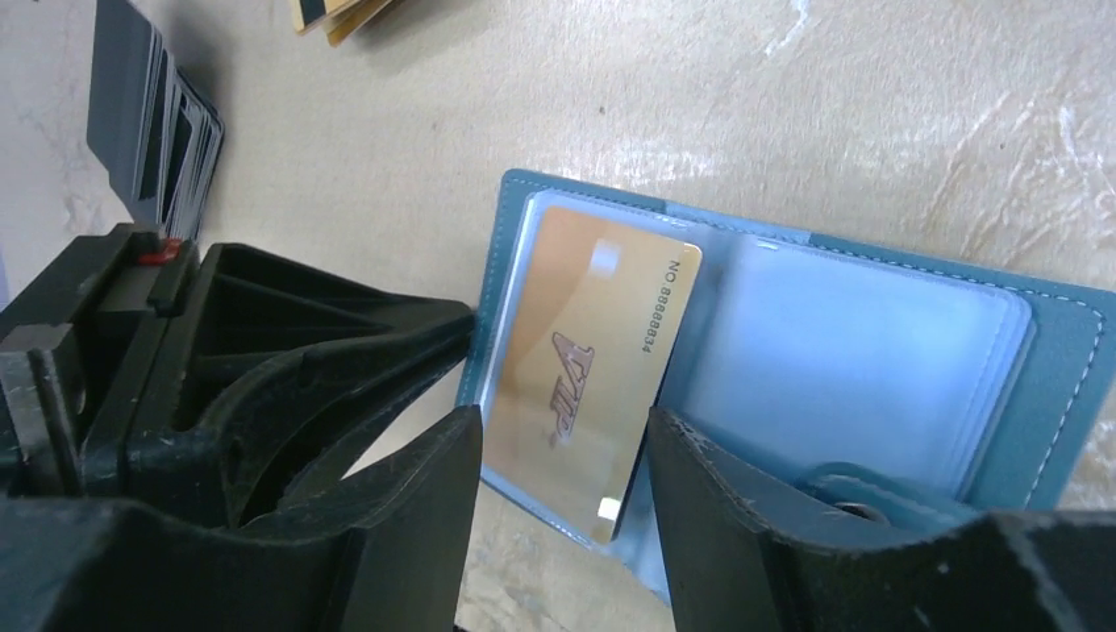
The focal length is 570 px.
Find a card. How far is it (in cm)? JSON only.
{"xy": [609, 277], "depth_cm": 15.9}
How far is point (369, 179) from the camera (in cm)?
22.6
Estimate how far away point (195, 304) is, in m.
0.13
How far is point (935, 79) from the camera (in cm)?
12.3
